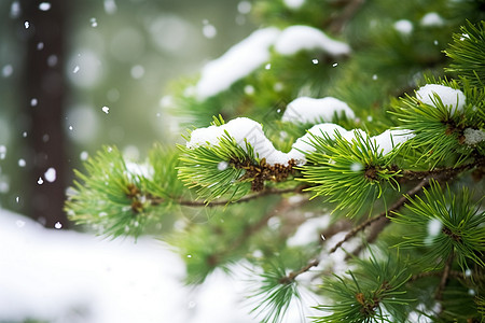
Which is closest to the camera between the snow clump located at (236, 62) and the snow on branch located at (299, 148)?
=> snow on branch
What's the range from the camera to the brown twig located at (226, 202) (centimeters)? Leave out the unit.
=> 53
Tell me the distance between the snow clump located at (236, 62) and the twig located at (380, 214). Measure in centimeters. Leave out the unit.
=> 30
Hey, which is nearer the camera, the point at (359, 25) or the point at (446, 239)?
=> point at (446, 239)
